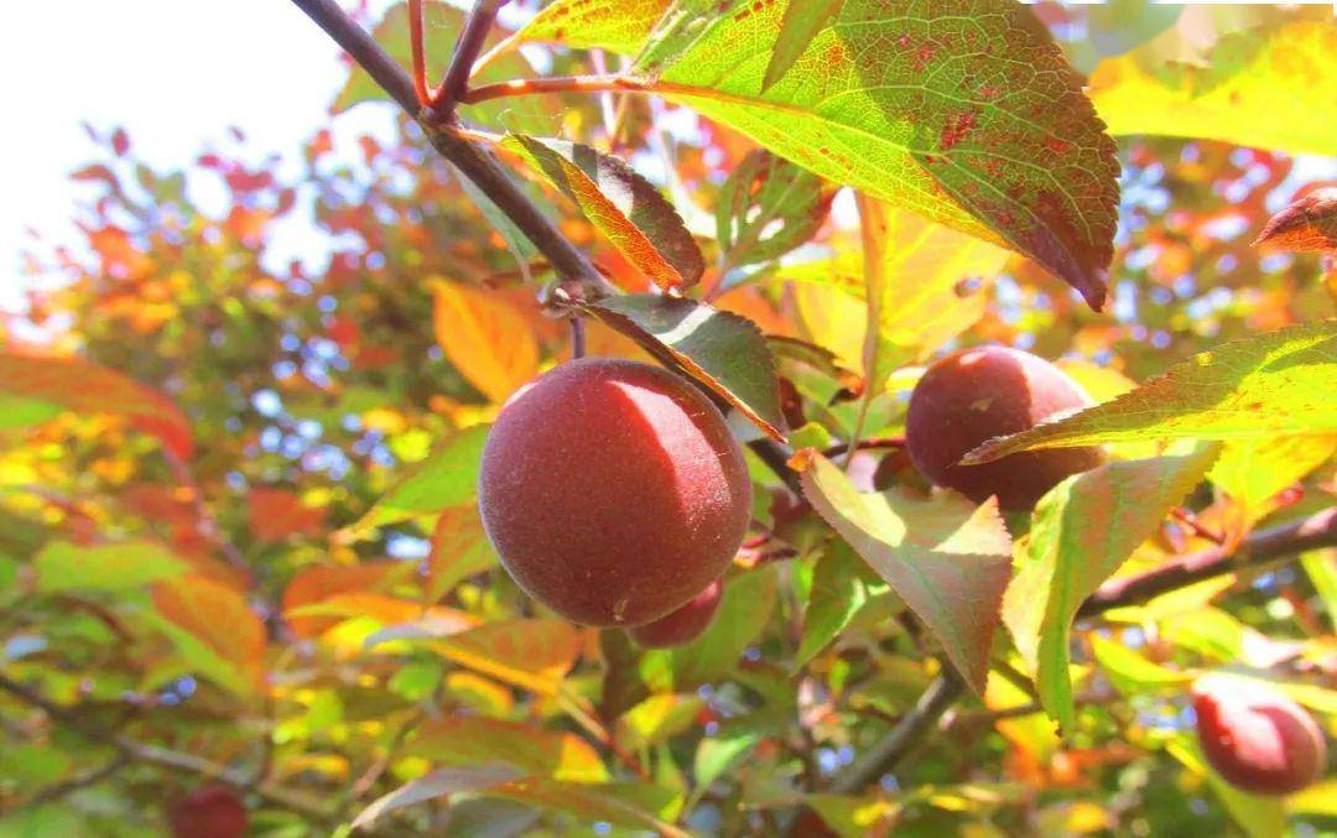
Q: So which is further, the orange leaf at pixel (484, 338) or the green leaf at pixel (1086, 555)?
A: the orange leaf
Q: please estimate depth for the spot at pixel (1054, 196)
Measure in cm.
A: about 15.2 centimetres
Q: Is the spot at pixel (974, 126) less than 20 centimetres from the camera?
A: yep
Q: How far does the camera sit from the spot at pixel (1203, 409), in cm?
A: about 15.0 centimetres
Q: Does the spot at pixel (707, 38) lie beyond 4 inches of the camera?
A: yep
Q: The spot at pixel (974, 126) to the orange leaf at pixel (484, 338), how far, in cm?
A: about 15.5 centimetres
